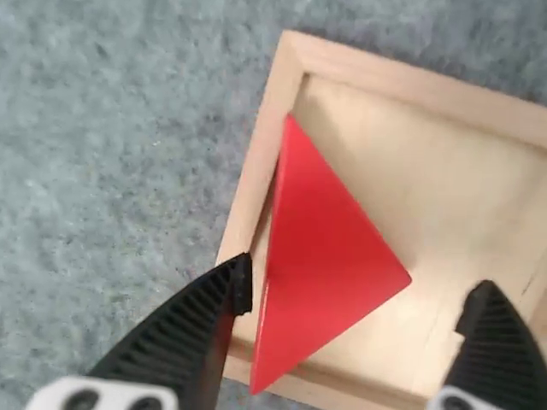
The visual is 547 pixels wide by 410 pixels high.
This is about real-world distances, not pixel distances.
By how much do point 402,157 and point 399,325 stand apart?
63 millimetres

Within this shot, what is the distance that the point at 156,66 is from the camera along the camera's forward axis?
0.128m

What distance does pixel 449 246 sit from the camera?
0.136 m

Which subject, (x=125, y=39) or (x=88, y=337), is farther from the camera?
(x=88, y=337)

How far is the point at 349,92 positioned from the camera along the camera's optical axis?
125 millimetres

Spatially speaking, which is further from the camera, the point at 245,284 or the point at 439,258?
the point at 439,258

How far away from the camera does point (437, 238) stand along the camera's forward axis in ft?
0.444

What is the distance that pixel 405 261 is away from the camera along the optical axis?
138 mm

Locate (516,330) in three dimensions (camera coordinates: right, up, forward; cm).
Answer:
(5.6, -3.0, 9.2)

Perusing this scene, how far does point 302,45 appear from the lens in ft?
0.378

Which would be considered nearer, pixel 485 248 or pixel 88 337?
pixel 485 248

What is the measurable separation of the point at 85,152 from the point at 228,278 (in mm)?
71

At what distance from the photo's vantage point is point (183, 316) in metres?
0.095

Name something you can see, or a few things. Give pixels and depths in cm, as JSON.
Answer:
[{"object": "smooth red triangle", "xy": [325, 272], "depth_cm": 12.5}, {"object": "square pale-wood tray", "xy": [402, 81], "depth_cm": 11.6}]

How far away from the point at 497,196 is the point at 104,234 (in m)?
0.140

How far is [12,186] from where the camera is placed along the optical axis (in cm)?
14.2

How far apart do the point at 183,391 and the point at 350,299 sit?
6.8 cm

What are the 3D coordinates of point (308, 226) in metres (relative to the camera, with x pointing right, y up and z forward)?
(0.008, -0.007, 0.122)
